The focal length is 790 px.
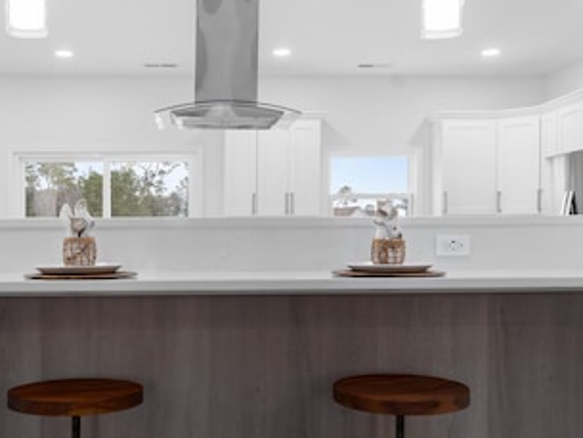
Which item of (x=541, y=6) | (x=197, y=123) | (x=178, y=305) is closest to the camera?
(x=178, y=305)

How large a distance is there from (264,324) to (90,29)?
14.1ft

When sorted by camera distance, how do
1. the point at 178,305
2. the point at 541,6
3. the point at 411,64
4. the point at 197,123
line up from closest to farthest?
the point at 178,305, the point at 197,123, the point at 541,6, the point at 411,64

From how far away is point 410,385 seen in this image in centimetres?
206

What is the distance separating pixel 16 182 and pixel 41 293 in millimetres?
5790

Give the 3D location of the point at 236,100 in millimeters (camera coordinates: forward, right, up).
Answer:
(4020, -285, 593)

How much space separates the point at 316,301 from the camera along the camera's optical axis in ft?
7.71

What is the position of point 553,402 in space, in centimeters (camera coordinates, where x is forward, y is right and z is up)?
(242, 79, -56)

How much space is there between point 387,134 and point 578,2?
244 centimetres

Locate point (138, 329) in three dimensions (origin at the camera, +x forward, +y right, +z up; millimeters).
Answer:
(2293, -454, -328)

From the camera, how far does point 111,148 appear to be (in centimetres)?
757

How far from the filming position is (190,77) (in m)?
7.61

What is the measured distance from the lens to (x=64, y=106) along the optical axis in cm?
756

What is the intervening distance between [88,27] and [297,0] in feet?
5.39

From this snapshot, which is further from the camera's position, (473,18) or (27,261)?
(473,18)

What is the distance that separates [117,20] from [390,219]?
4069 millimetres

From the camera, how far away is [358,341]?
92.8 inches

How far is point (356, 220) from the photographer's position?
8.12 feet

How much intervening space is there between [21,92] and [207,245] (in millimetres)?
5755

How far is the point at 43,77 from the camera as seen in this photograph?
753cm

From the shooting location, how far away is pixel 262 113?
396 cm

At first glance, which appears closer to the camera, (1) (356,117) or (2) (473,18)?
(2) (473,18)
